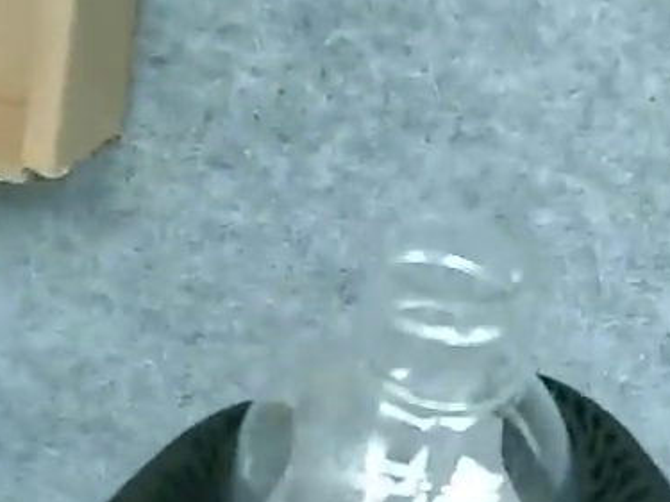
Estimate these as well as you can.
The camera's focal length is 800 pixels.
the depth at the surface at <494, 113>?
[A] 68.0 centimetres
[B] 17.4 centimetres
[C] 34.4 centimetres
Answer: B
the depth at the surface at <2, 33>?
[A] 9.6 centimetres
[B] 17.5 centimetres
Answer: B
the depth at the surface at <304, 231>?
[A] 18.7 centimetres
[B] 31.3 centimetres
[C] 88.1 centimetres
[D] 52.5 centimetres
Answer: A
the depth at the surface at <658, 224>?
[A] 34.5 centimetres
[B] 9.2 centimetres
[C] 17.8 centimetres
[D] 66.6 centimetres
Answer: C
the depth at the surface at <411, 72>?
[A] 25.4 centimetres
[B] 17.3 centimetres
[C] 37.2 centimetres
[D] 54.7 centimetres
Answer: B
